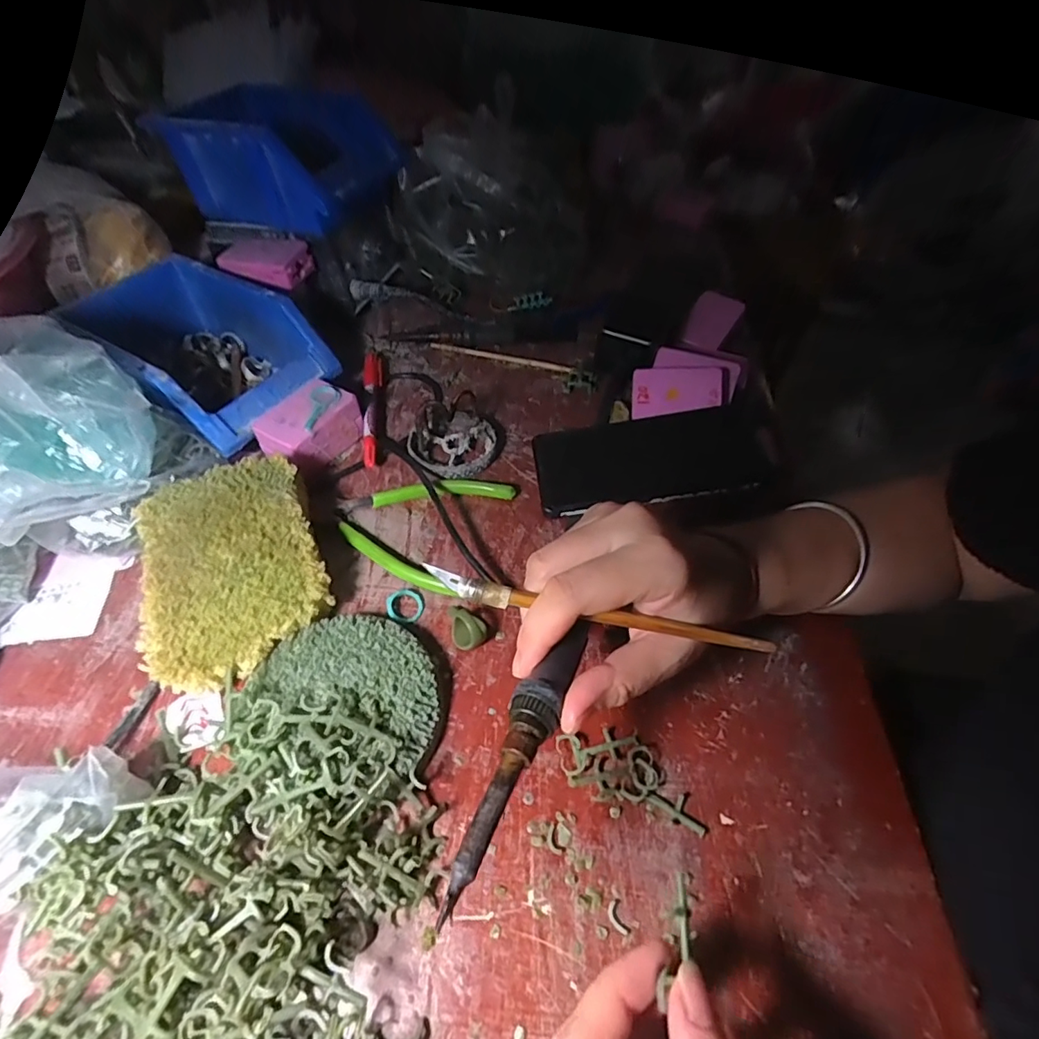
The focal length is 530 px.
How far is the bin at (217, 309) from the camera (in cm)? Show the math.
Opposite edges: (76, 301), (248, 444)
True size ~ 18.2 cm
Size in the image = sqrt((248 - 76)**2 + (444 - 301)**2) = 224 px
Distance = focal length * true size / size in the image = 530 * 18.2 / 224 = 43.1 cm
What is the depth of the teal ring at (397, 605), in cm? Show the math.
Opposite edges: (385, 606), (425, 606)
True size ~ 2.5 cm
Size in the image = 425 - 385 = 40 px
Distance = focal length * true size / size in the image = 530 * 2.5 / 40 = 33.1 cm
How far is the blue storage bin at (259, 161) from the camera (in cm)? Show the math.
Opposite edges: (145, 125), (405, 158)
True size ~ 23.8 cm
Size in the image = sqrt((405 - 145)**2 + (158 - 125)**2) = 262 px
Distance = focal length * true size / size in the image = 530 * 23.8 / 262 = 48.1 cm
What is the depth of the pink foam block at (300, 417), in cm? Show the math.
Opposite edges: (252, 423), (362, 423)
True size ~ 8.5 cm
Size in the image = 362 - 252 = 110 px
Distance = focal length * true size / size in the image = 530 * 8.5 / 110 = 41.0 cm
